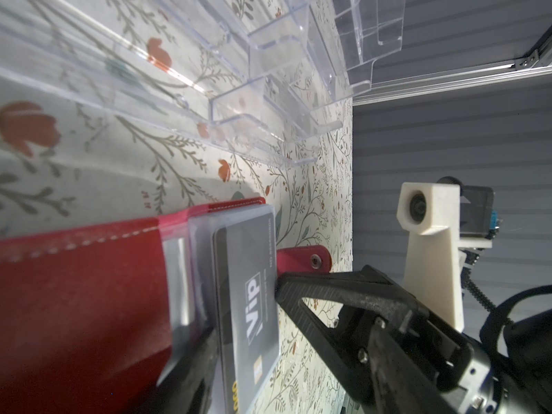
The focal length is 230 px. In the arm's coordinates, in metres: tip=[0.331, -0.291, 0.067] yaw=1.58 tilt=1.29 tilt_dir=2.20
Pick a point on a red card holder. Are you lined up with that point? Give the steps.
Red card holder: at (66, 324)
Spot straight below the gripper: (239, 330)
Error right in the image ~ -0.057 m
Error up in the image ~ 0.020 m
Image right, in the arm's axes = (cos(yaw), sin(yaw)) = (cos(1.58), sin(1.58)) = (-0.009, 1.000)
Image up, in the arm's axes = (-sin(yaw), cos(yaw)) = (-1.000, -0.009)
Move = error right * image right + error up * image up = -0.057 * (-0.009, 1.000) + 0.020 * (-1.000, -0.009) = (-0.019, -0.057) m
Goal = tip + move = (0.331, -0.291) + (-0.019, -0.057) = (0.312, -0.348) m
Distance to move = sqrt((-0.019)**2 + (-0.057)**2) = 0.060 m
Lined up (within 0.02 m)? 0.060 >= 0.02, so no
